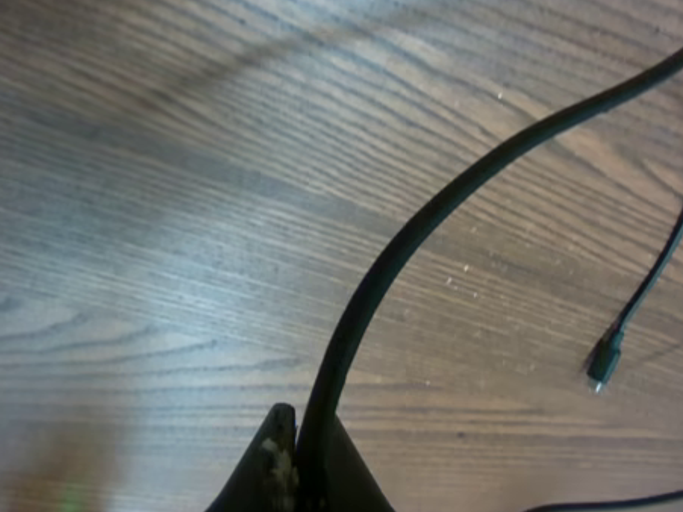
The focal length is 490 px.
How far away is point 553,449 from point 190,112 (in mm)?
340

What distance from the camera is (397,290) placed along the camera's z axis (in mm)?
258

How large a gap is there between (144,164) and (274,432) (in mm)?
151

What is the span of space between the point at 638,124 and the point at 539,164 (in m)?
0.05

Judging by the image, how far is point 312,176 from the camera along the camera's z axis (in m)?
0.22

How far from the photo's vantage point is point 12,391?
0.23 metres

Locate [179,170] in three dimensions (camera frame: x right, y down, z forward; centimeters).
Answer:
(-6.7, -3.5, 20.0)

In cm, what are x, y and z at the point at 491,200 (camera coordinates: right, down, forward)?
(7.2, -2.7, 24.4)

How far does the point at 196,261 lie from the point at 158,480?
15.7cm

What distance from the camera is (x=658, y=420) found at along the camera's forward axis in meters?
0.38

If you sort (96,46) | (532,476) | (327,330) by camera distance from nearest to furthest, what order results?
(96,46) < (327,330) < (532,476)

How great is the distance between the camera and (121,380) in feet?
0.81

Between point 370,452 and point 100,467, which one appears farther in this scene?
point 370,452

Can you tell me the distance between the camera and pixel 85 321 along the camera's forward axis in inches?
8.86

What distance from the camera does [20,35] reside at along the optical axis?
0.16 meters

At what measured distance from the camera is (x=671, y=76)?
0.763 ft

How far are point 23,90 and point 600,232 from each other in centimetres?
27.7

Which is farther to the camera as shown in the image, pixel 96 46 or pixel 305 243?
pixel 305 243

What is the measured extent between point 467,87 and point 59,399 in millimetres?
248

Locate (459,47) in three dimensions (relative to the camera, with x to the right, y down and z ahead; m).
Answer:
(0.048, -0.085, 0.203)

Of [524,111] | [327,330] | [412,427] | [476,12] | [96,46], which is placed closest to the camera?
[96,46]

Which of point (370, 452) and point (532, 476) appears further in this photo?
point (532, 476)

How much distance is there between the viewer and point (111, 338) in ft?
0.76
